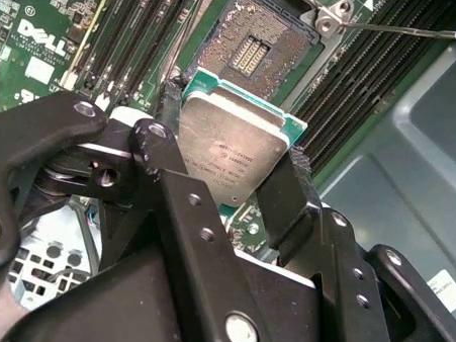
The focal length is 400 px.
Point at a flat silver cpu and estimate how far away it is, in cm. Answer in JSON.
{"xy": [232, 156], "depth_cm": 14.7}
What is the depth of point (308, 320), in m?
0.085
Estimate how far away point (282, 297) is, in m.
0.087
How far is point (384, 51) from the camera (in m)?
0.220
